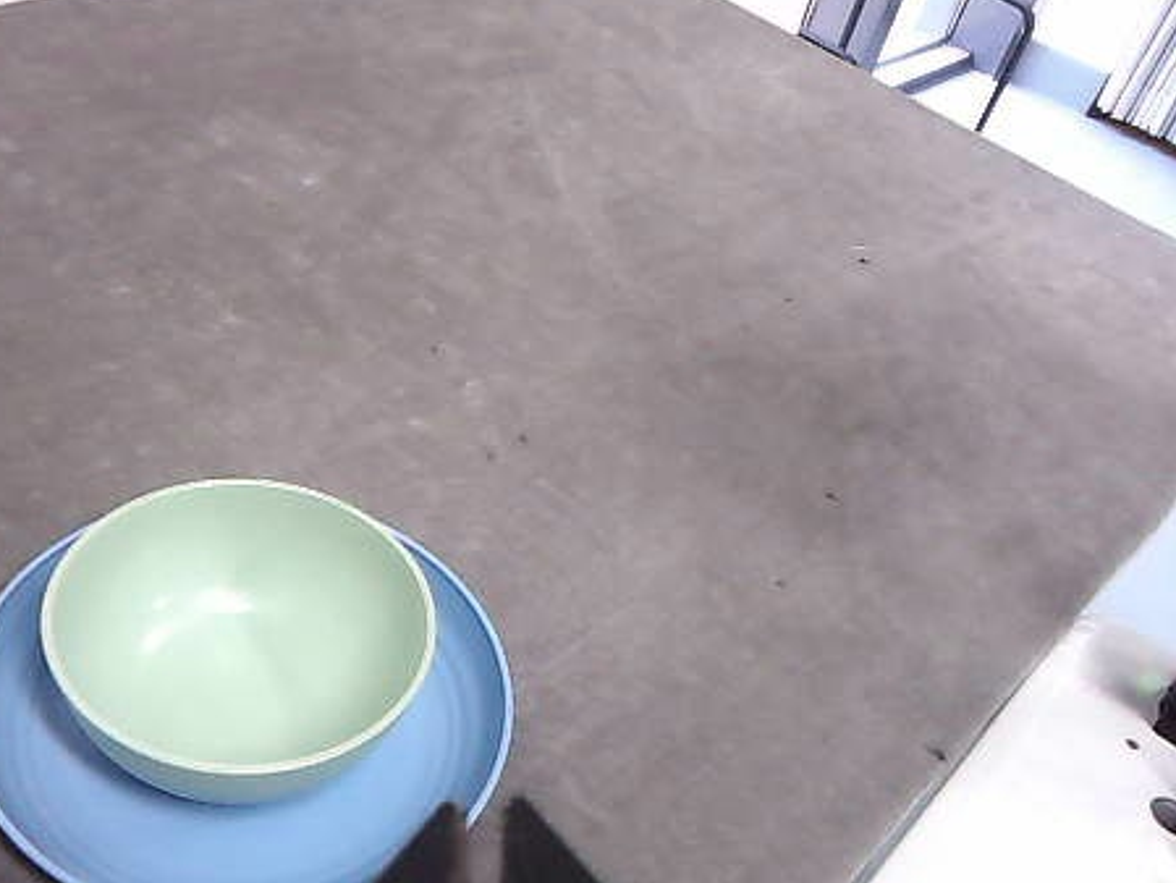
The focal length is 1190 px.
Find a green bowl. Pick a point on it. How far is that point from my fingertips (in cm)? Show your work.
Where the fingertips would meet: at (495, 837), depth: about 12.3 cm
Green bowl: at (237, 627), depth: about 48.4 cm
Ahead = object depth - fingertip depth = 48.4 - 12.3 = 36.1 cm
Right of the fingertips: about -10.2 cm
Down from the fingertips: about 0.1 cm
Distance = sqrt(ahead^2 + right^2 + down^2) = sqrt(36.1^2 + (-10.2)^2 + 0.1^2) = 37.5 cm
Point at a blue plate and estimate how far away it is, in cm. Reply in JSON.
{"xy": [161, 858], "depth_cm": 41.4}
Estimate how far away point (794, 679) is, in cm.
53.1
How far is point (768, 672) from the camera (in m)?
0.532
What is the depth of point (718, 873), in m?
0.454
